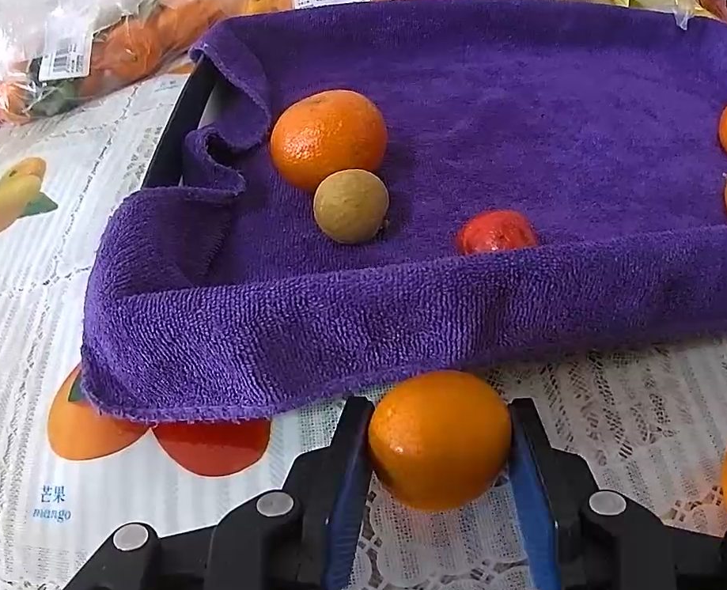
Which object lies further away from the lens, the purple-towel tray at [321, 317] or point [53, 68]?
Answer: I'd go with point [53, 68].
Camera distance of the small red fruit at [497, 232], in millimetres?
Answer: It's 132 millimetres away.
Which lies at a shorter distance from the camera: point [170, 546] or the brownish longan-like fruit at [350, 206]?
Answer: Point [170, 546] is in front.
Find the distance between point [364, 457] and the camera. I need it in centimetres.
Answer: It's roughly 9.8 centimetres from the lens.
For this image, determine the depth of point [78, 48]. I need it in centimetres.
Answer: Its depth is about 23.9 centimetres.
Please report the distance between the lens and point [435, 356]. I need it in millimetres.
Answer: Its depth is about 119 millimetres.
